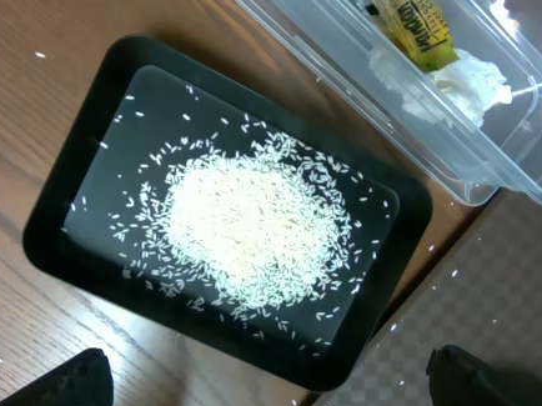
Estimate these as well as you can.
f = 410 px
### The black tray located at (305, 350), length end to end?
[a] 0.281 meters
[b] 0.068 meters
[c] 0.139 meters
[a]

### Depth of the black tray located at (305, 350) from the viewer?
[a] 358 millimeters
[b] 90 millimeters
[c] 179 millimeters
[a]

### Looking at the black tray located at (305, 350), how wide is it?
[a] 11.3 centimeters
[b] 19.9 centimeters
[b]

